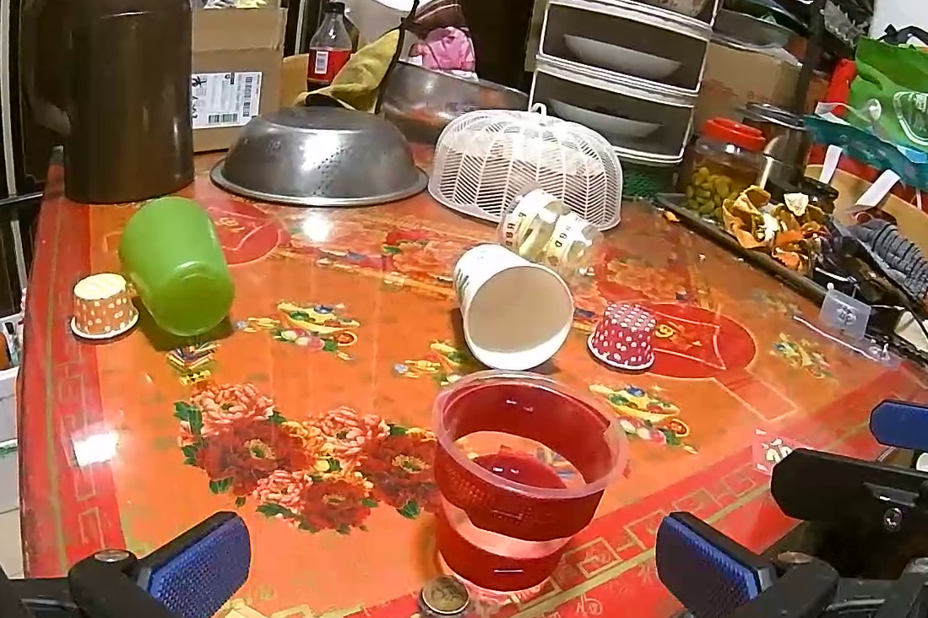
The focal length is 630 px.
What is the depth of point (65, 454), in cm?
28.9
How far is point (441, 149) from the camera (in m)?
0.679
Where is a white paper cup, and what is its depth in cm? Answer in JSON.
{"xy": [513, 306], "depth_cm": 39.2}
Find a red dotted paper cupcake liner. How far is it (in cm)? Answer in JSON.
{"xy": [625, 333], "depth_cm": 42.6}
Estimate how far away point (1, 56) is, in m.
0.852
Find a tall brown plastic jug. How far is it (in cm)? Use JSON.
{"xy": [117, 79], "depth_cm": 52.8}
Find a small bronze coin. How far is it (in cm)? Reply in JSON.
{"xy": [442, 596], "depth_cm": 25.8}
